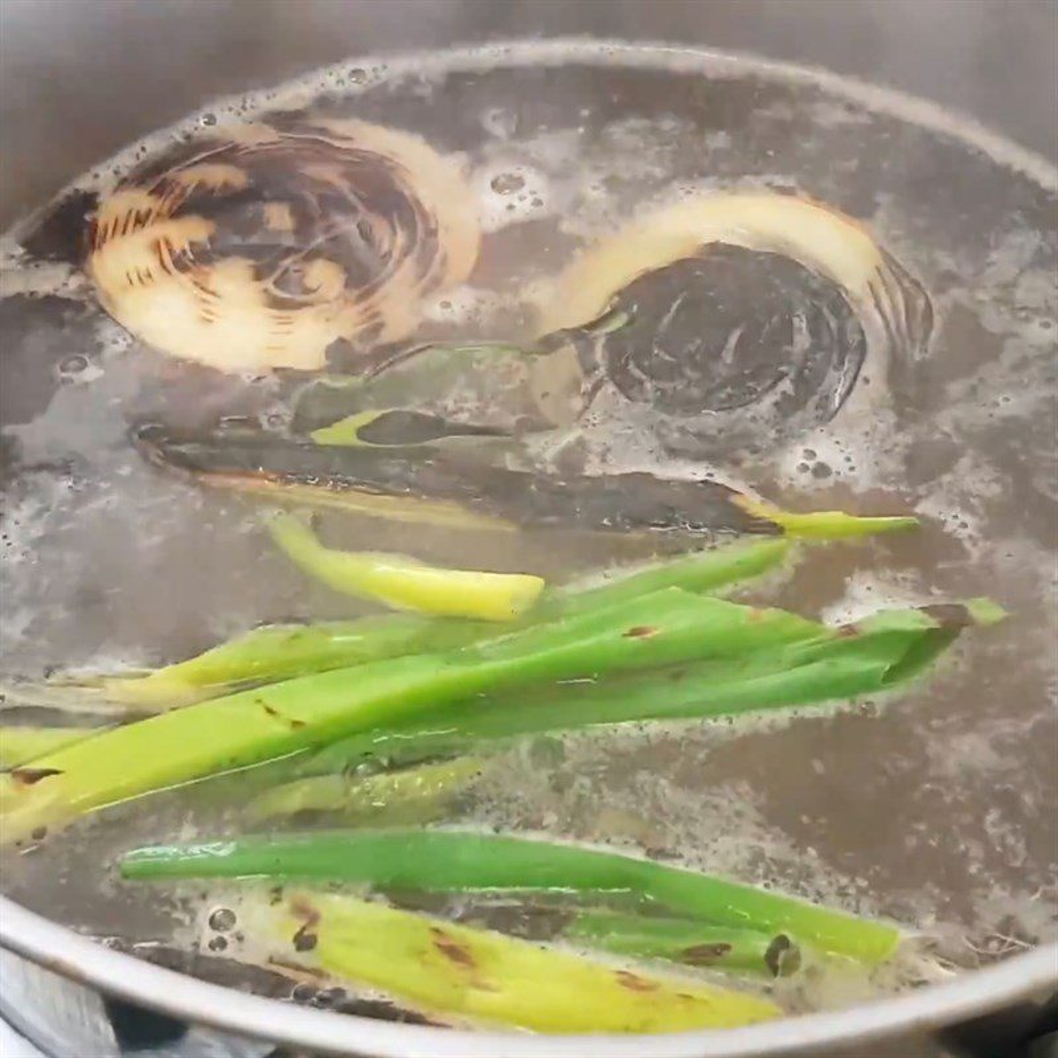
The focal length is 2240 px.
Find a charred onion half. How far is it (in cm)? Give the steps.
Position in the image: (730, 319)
Edge pixels: (545, 340), (923, 292)
Size in the image = sqrt((923 - 545)**2 + (340 - 292)**2) = 381 px
Actual size ~ 8.8 cm
Depth = focal length * actual size / size in the image = 2240 * 8.8 / 381 = 51.7 cm
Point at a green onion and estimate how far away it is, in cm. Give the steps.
Position in the image: (508, 872)
Edge pixels: (127, 856), (899, 935)
Size in the image = sqrt((899 - 127)**2 + (935 - 856)**2) = 776 px
Actual size ~ 14.6 cm
Depth = focal length * actual size / size in the image = 2240 * 14.6 / 776 = 42.1 cm
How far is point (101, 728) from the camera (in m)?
0.44
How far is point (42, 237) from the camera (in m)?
0.54
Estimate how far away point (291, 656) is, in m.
0.45
